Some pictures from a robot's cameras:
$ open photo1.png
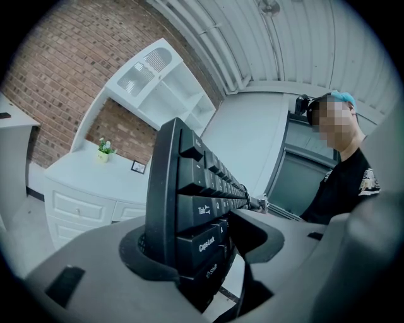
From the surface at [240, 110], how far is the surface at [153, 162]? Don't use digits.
One hundred fifty-nine centimetres.
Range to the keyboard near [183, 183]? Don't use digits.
Seven centimetres.
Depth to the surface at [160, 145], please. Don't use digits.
Eight centimetres.
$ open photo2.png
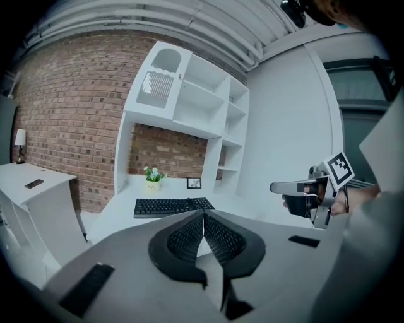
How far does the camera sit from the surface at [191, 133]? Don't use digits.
Eighty-one centimetres.
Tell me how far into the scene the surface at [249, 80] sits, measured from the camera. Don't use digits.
One hundred twelve centimetres.
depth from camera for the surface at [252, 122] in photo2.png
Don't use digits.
One hundred nineteen centimetres.
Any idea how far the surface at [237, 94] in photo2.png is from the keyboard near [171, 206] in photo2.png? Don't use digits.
One hundred twenty-six centimetres.
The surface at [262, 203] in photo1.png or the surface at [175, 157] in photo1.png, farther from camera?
The surface at [262, 203] in photo1.png.
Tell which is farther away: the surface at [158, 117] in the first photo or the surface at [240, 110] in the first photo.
The surface at [240, 110] in the first photo.
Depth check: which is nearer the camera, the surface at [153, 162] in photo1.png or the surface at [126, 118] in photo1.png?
The surface at [153, 162] in photo1.png.
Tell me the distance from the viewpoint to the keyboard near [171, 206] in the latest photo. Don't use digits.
Forty-seven centimetres.
